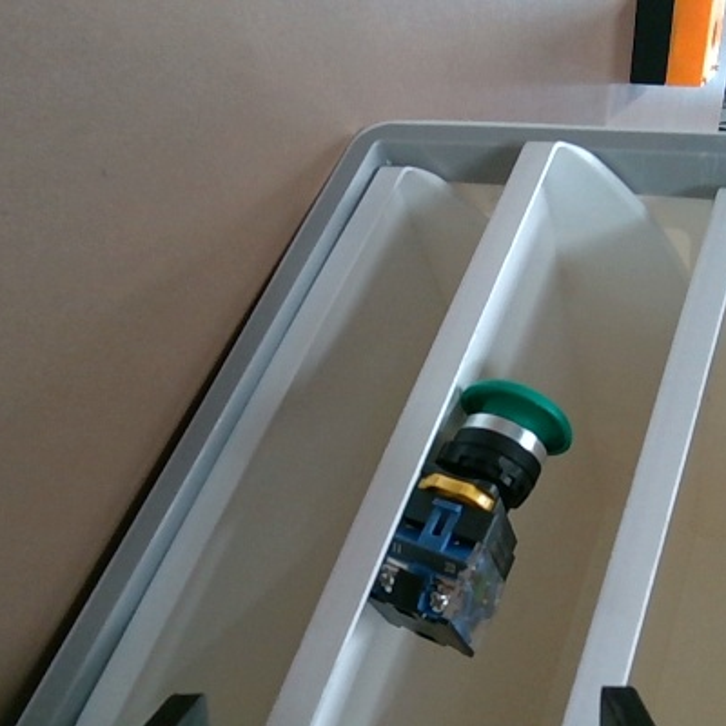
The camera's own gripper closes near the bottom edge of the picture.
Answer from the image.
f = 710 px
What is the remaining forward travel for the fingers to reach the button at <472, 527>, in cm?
Ignoring sideways offset, the button at <472, 527> is ahead of the fingertips along the approach axis by 3.3 centimeters.
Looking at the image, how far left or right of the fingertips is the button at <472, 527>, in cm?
The lateral move that lines the hand up with the button at <472, 527> is 1.6 centimeters right.
